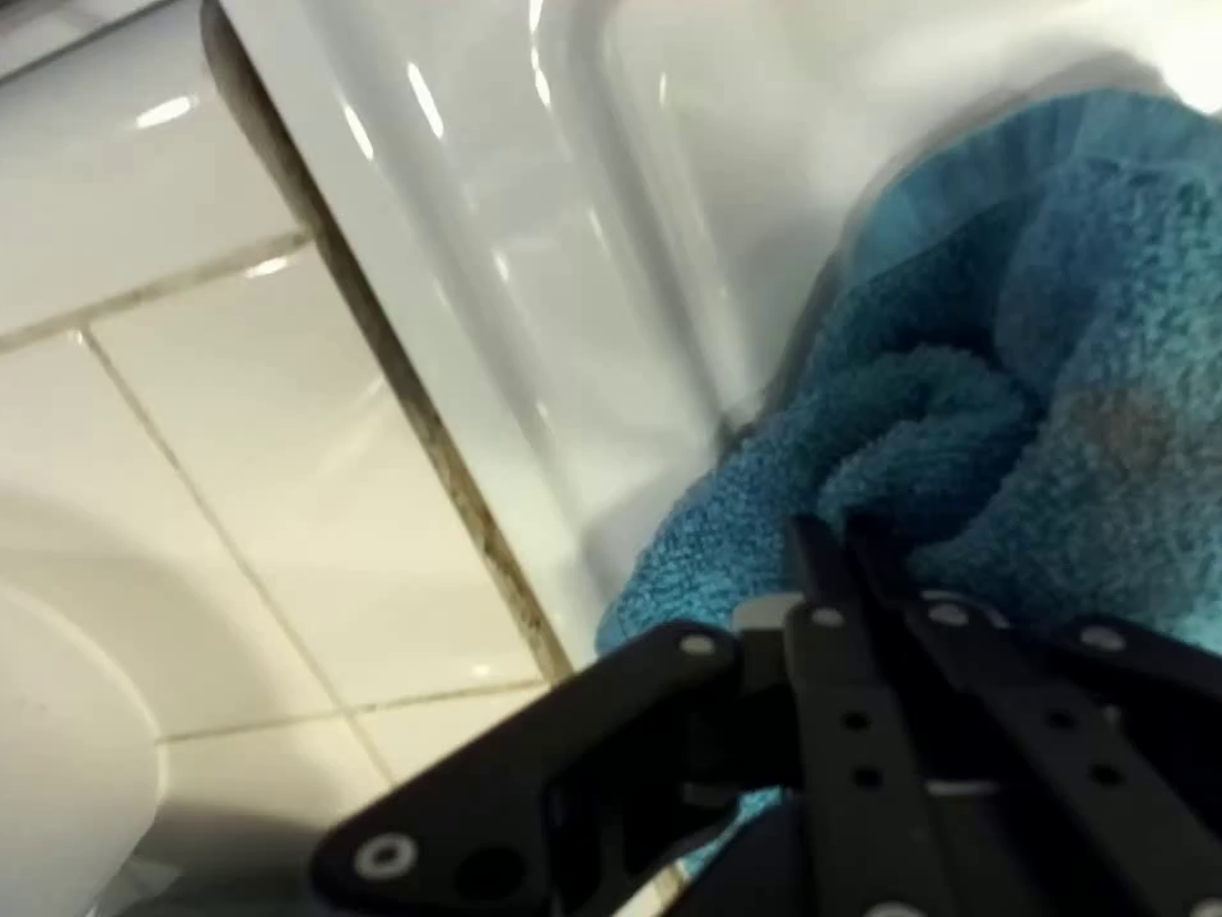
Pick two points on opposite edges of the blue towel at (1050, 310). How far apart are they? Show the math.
True span ≈ 8.2 cm
Endpoints: (1024, 620), (1068, 97)
Apparent span = √((1068 - 1024)² + (620 - 97)²) = 525 px
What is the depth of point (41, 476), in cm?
21.1
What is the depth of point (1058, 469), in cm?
13.2
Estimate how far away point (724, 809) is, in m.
0.124
